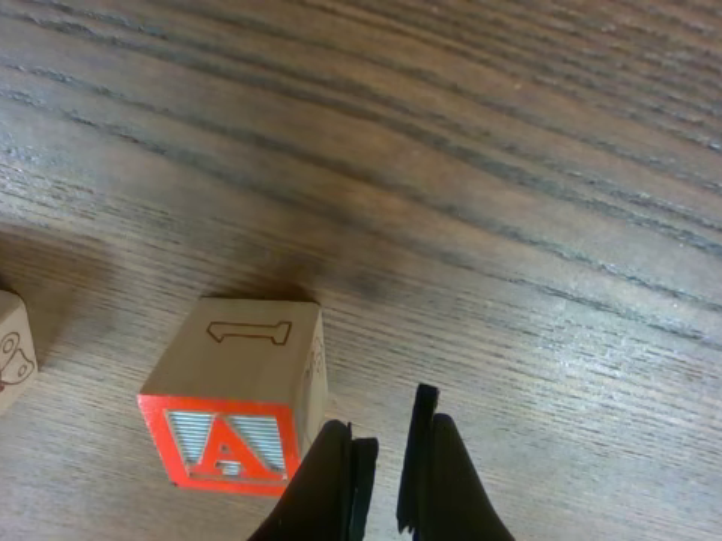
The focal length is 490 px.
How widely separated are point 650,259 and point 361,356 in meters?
0.066

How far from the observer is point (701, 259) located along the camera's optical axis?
96 mm

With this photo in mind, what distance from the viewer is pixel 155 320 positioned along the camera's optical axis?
12.0 centimetres

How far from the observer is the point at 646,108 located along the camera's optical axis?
8.2 centimetres

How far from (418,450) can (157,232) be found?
70 millimetres

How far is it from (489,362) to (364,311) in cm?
3.3

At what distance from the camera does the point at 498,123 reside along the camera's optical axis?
0.086 m

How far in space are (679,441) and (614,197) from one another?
7.6cm

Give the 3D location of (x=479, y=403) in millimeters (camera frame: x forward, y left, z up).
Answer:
(125, -30, -34)

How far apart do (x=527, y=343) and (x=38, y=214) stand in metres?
0.113

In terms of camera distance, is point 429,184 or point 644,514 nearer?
point 429,184

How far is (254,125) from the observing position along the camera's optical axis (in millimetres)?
90

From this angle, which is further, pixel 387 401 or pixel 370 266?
pixel 387 401

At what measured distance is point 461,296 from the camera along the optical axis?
0.107 meters

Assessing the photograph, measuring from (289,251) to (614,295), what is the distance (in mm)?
69

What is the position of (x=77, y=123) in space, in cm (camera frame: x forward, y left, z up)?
(9.3, 5.5, 2.8)

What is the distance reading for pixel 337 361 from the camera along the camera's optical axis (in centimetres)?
12.2

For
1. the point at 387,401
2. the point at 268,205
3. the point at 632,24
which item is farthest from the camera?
the point at 387,401

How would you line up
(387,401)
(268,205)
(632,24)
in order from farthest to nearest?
(387,401)
(268,205)
(632,24)

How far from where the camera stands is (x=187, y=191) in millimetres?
99

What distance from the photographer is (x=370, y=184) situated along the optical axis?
0.094m

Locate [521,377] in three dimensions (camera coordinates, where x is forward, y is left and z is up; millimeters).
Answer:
(119, -39, -26)

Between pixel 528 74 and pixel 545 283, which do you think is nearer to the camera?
pixel 528 74
